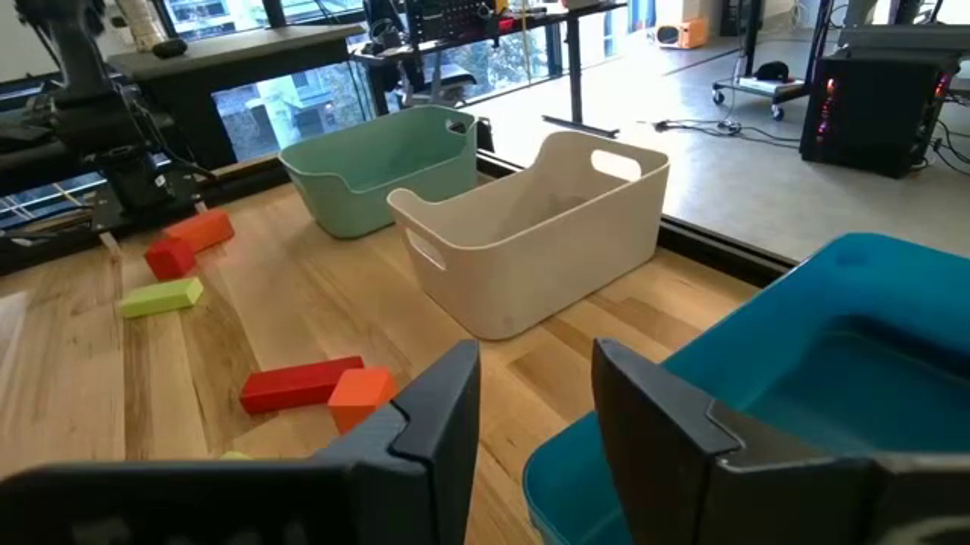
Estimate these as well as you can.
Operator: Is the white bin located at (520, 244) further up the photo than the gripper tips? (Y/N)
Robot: Y
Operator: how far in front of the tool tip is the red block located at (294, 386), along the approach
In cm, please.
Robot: roughly 17.5 cm
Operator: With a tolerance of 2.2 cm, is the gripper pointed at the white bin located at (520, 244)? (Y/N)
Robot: N
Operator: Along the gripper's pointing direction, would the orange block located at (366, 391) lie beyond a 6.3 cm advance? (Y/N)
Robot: Y
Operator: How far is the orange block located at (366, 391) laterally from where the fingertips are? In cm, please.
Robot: left by 8.4 cm
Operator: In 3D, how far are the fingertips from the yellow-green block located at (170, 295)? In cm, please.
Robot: roughly 44.6 cm
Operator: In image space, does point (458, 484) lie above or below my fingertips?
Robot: below
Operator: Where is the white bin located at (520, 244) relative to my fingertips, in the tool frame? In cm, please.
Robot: right by 0.5 cm, down by 3.5 cm and forward by 19.9 cm
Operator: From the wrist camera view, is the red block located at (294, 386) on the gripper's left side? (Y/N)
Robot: Y
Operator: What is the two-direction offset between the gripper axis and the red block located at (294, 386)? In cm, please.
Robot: left by 14.1 cm and down by 12.4 cm
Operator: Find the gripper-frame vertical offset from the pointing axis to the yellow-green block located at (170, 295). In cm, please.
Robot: down by 11.6 cm
